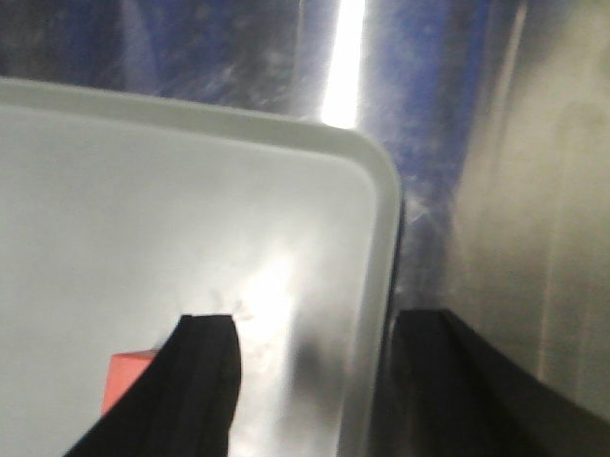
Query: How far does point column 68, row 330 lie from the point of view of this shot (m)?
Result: Roughly 0.233 m.
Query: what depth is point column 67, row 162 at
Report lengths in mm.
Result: Close to 250 mm.
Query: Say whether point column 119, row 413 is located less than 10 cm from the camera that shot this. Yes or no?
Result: Yes
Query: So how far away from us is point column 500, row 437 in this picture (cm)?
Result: About 7.4 cm.
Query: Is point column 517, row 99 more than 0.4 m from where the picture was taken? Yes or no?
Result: No
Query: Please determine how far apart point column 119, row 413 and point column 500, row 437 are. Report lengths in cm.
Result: It's about 5.9 cm.
